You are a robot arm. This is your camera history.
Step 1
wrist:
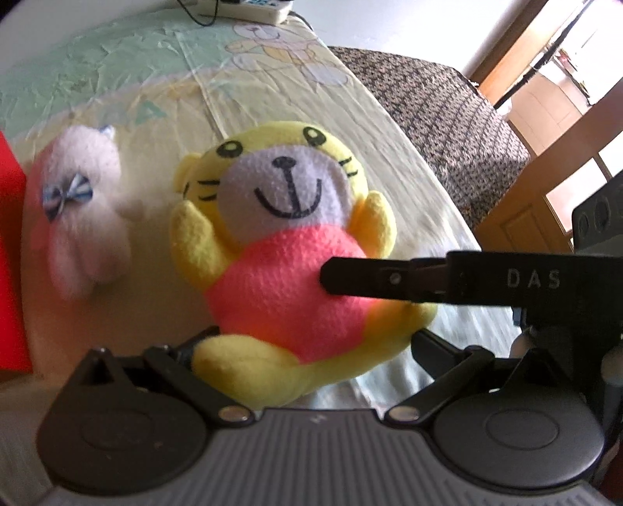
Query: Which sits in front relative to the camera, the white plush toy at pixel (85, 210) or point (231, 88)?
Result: The white plush toy at pixel (85, 210)
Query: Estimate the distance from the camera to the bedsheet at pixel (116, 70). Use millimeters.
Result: 245 mm
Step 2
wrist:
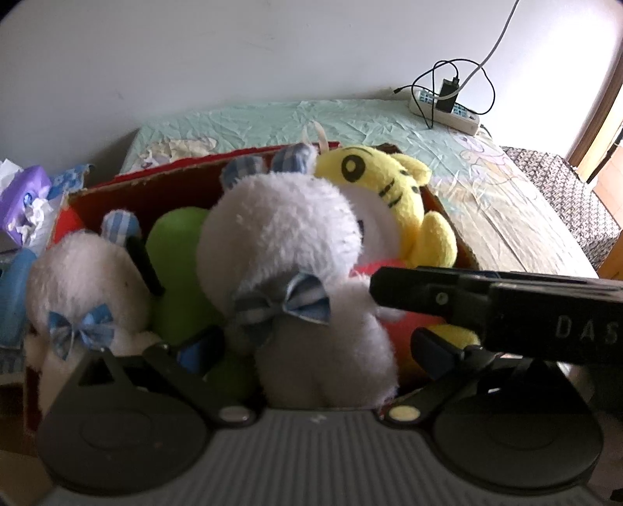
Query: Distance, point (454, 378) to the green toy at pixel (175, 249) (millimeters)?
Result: 156 mm
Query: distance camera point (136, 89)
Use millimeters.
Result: 405 mm
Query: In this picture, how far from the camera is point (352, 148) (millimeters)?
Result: 184 mm
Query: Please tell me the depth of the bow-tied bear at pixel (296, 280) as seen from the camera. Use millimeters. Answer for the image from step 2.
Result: 112 mm
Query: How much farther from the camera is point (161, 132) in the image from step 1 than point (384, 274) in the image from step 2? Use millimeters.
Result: 108 mm
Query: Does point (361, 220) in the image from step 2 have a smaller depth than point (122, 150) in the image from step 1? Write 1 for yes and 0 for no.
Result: 1
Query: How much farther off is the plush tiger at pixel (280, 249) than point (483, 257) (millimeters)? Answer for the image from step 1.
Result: 51 mm
